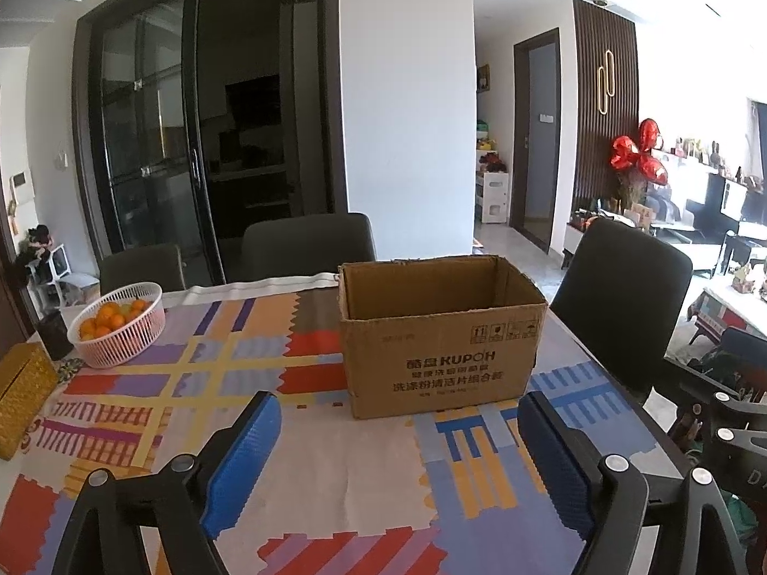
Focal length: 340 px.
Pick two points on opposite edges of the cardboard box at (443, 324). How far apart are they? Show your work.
Physical size ≈ 20.1 cm
Edge pixels: (439, 259), (449, 407)
Apparent size = √((449 − 439)² + (407 − 259)²) = 148 px
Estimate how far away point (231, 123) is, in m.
2.339
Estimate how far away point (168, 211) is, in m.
1.448
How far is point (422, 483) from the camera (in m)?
0.323
